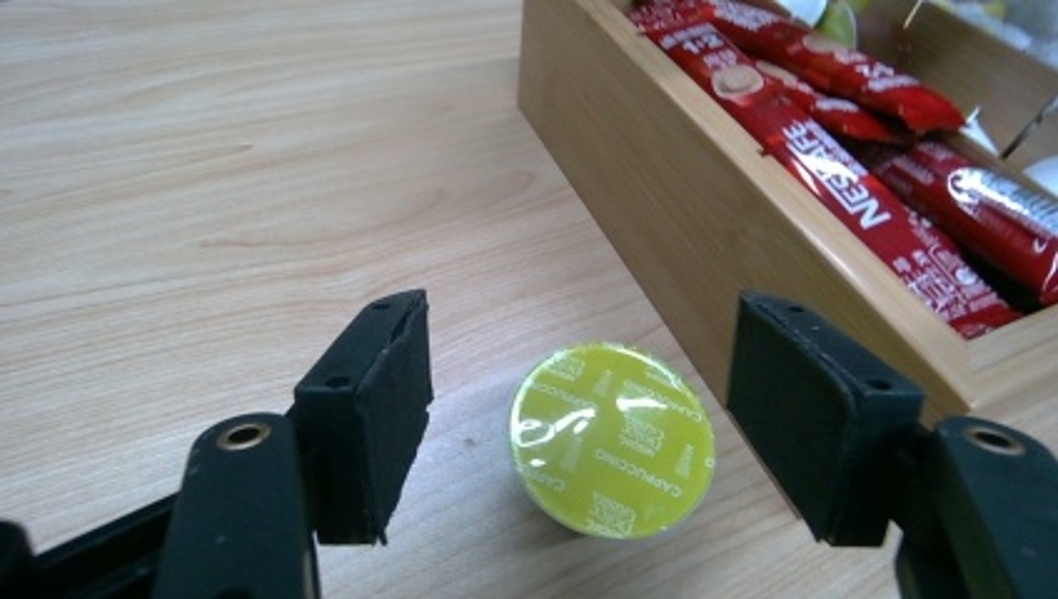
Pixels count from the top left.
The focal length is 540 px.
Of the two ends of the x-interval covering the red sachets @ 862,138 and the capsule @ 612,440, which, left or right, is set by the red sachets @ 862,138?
Right.
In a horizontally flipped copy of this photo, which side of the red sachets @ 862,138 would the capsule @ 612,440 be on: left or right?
Right.
